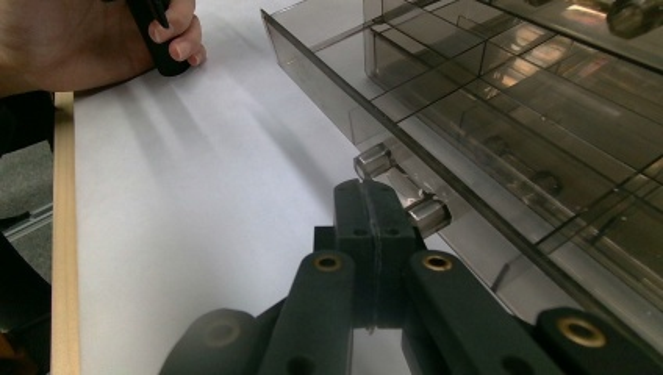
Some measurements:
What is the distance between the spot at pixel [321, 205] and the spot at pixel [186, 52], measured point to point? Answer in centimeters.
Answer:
15.4 centimeters
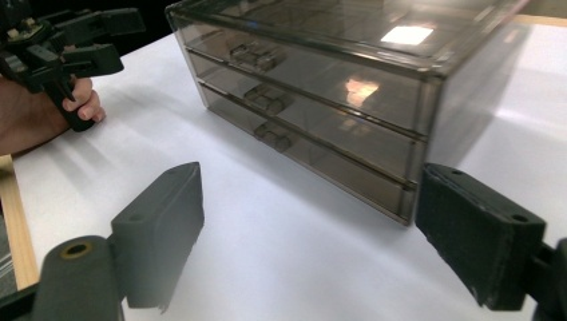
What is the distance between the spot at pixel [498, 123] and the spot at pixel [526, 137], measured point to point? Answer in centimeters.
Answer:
2.1 centimeters
